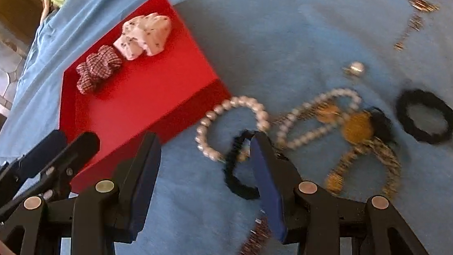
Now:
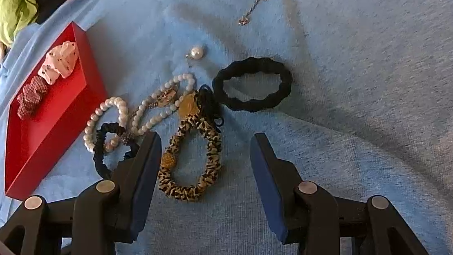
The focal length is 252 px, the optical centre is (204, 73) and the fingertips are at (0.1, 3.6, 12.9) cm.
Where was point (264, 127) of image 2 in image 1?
[437, 159]
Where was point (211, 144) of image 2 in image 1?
[395, 172]
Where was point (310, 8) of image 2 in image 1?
out of view
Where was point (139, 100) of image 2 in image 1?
[285, 107]
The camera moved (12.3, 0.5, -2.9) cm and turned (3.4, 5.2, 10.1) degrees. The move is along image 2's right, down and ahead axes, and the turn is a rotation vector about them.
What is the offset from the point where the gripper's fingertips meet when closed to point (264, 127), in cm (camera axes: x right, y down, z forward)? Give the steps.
Same point in image 1: (437, 159)
Lens distortion: too large to triangulate
Depth: about 15.4 cm
Right of the camera: about 3.8 cm
Down from the camera: about 3.4 cm
From the fingertips = (right, down, depth) - fingertips = (3.8, 3.4, 15.4) - (0.1, 3.6, 12.9) = (3.7, -0.2, 2.5) cm
Between the fingers? no
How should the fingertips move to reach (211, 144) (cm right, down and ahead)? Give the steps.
Same point in image 1: (395, 172)
Lens distortion: too large to triangulate
Depth: about 16.5 cm
Right of the camera: about 0.5 cm
Down from the camera: about 4.8 cm
From the fingertips = (right, down, depth) - fingertips = (0.5, 4.8, 16.5) - (0.1, 3.6, 12.9) = (0.4, 1.2, 3.6) cm
Between the fingers? no
